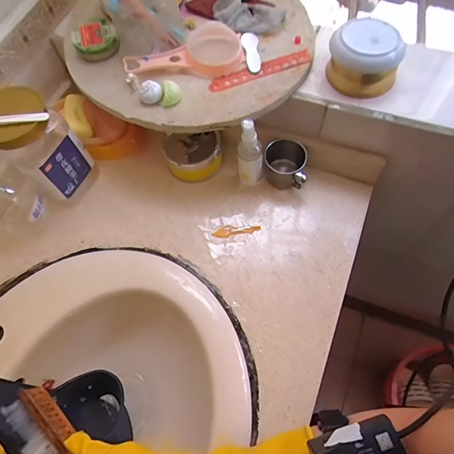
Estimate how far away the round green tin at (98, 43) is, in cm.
54.3
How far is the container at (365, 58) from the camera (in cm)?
49.9
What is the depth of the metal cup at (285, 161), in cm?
57.0
